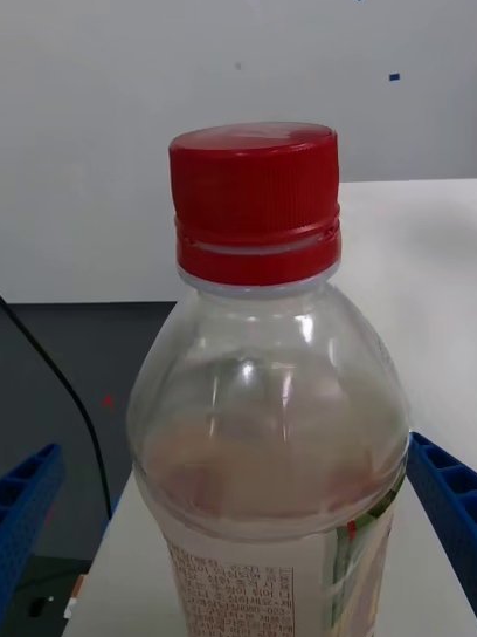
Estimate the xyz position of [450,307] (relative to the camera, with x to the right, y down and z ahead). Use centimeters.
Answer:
(20.2, -1.1, 43.8)

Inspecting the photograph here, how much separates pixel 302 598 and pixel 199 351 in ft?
0.20

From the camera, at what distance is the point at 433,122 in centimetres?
153.3

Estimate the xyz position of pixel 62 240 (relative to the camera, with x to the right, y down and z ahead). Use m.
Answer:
(-0.710, -0.314, 1.848)

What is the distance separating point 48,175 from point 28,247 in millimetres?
339

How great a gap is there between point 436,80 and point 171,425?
1.71 m

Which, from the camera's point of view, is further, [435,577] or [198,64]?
[198,64]

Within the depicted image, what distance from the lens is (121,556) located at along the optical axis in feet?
0.77

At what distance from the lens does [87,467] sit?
4.240 ft

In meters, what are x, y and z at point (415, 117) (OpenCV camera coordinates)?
(0.593, -0.671, 1.528)

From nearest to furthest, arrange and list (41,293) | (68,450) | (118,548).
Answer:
1. (118,548)
2. (68,450)
3. (41,293)

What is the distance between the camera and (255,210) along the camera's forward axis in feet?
0.25

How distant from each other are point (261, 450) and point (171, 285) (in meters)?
1.91

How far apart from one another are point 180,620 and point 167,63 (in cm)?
160.3

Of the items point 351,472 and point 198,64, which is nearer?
point 351,472

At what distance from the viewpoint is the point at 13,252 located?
188.7 cm

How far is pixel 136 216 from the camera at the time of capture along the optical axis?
1.78 m

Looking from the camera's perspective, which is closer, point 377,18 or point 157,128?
point 377,18

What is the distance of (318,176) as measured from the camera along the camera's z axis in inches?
3.00

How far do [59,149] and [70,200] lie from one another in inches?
7.60

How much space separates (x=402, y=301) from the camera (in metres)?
0.45

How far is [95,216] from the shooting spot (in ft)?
5.84

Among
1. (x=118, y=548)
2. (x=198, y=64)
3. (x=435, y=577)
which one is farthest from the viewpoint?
(x=198, y=64)
